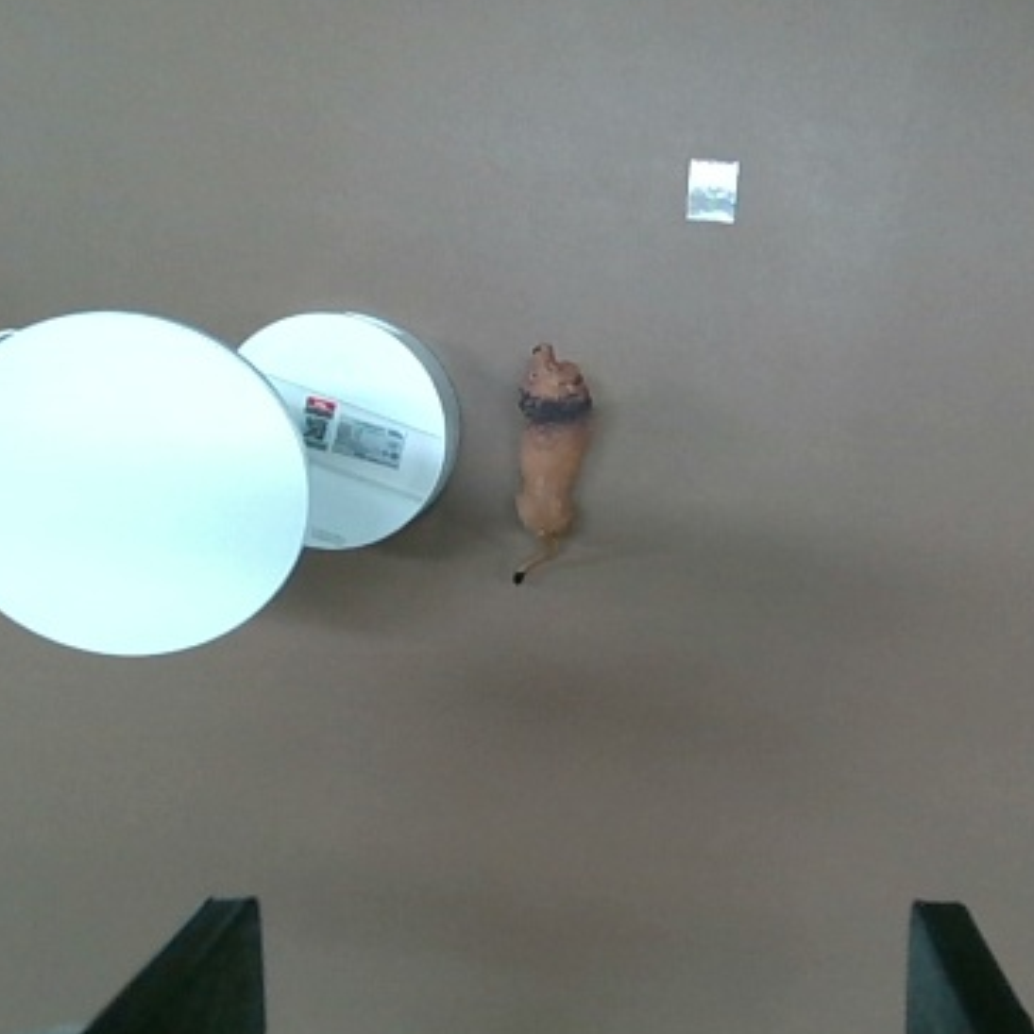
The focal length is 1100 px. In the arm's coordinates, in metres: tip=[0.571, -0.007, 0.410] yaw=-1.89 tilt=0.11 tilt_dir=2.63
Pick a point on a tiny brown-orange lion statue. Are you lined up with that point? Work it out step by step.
Tiny brown-orange lion statue: at (556, 398)
Spot straight below the gripper: (654, 470)
Gap right in the image ≈ -0.043 m
Gap up in the image ≈ 0.046 m
Image right, in the arm's axes = (cos(yaw), sin(yaw)) = (cos(-1.89), sin(-1.89)) = (-0.314, -0.949)
Image up, in the arm's axes = (-sin(yaw), cos(yaw)) = (0.949, -0.314)
Move = gap right × image right + gap up × image up = -0.043 × (-0.314, -0.949) + 0.046 × (0.949, -0.314) = (0.057, 0.026) m
New position = tip + move = (0.571, -0.007) + (0.057, 0.026) = (0.628, 0.019) m
Distance to move = √(0.057² + 0.026²) = 0.063 m
Lined up (within 0.02 m)? 0.063 ≥ 0.02, so no
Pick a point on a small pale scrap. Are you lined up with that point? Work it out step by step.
Small pale scrap: at (709, 174)
Spot straight below the gripper: (654, 470)
Gap right in the image ≈ 0.031 m
Gap up in the image ≈ 0.149 m
Image right, in the arm's axes = (cos(yaw), sin(yaw)) = (cos(-1.89), sin(-1.89)) = (-0.314, -0.949)
Image up, in the arm's axes = (-sin(yaw), cos(yaw)) = (0.949, -0.314)
Move = gap right × image right + gap up × image up = 0.031 × (-0.314, -0.949) + 0.149 × (0.949, -0.314) = (0.132, -0.076) m
New position = tip + move = (0.571, -0.007) + (0.132, -0.076) = (0.703, -0.083) m
Distance to move = √(0.132² + (-0.076)²) = 0.152 m
Lined up (within 0.02 m)? 0.152 ≥ 0.02, so no
